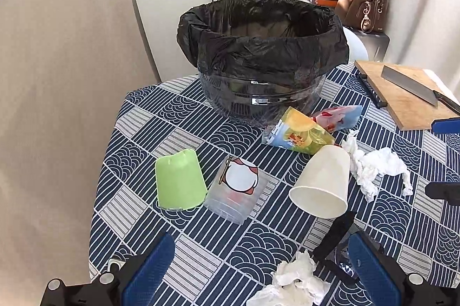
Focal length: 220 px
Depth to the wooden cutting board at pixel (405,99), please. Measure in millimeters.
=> Approximately 419 millimeters.
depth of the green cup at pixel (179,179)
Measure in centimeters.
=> That's 29.8 centimeters.
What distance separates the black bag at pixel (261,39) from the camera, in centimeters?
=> Maybe 21.5 centimeters.
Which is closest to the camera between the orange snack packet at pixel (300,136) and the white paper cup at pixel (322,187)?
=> The closer one is the white paper cup.
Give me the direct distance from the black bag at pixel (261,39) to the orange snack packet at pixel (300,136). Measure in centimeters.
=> That's roughly 15.2 centimeters.
